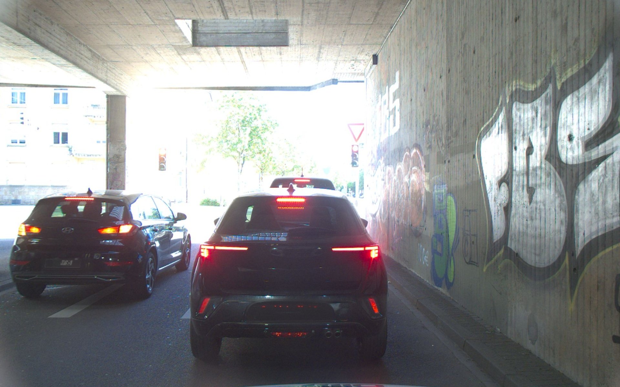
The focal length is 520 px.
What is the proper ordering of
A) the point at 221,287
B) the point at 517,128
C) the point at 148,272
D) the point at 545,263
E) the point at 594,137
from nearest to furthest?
the point at 594,137, the point at 221,287, the point at 545,263, the point at 517,128, the point at 148,272

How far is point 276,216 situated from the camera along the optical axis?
5.05 meters

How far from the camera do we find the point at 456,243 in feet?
23.4

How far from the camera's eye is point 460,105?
6963 mm

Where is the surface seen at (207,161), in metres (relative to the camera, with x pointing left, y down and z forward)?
(12.03, -3.11, 58.10)

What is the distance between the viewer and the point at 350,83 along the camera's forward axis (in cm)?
1683

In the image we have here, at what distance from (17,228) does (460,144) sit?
5809 mm

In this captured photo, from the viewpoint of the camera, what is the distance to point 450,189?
7335 mm

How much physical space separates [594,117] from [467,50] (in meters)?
3.06

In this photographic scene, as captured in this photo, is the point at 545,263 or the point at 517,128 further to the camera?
the point at 517,128

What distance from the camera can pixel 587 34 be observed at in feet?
13.1

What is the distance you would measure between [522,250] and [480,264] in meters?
1.20

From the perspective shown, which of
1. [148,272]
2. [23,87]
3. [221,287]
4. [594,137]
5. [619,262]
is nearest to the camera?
[619,262]

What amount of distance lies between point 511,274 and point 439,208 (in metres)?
2.66

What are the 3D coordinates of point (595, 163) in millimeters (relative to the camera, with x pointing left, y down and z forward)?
(-2078, -188, 3867)

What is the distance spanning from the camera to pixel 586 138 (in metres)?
4.01

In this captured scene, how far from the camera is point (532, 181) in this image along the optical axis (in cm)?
494

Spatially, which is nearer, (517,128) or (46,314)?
(517,128)

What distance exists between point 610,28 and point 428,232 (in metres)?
5.22

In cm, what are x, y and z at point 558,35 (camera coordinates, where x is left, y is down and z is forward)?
(-207, -125, 442)

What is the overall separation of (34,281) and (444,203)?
5580 millimetres

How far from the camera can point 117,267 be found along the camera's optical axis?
6583 mm
